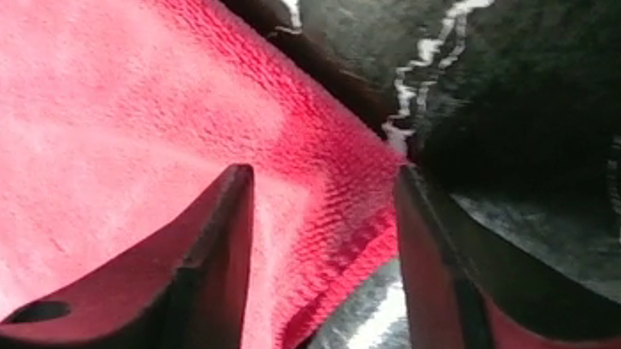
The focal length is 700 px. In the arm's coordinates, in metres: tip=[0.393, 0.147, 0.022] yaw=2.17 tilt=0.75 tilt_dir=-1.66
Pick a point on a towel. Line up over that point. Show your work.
Towel: pixel (34, 85)
Where the gripper would land: (342, 165)
Offset right in the image ≈ -0.124 m
Offset up in the image ≈ -0.012 m (measured parallel to the ground, though from here the point appears above the landing spot)
Image right, in the arm's axes = (cos(yaw), sin(yaw)) = (cos(2.17), sin(2.17)) = (-0.564, 0.826)
Image up, in the arm's axes = (-sin(yaw), cos(yaw)) = (-0.826, -0.564)
Move = offset right × image right + offset up × image up = -0.124 × (-0.564, 0.826) + (-0.012) × (-0.826, -0.564) = (0.080, -0.096) m
New position = tip + move = (0.393, 0.147) + (0.080, -0.096) = (0.473, 0.051) m
Length of the move = √(0.080² + (-0.096)²) = 0.125 m
Lined up before the move (within 0.02 m)? 0.125 ≥ 0.02, so no
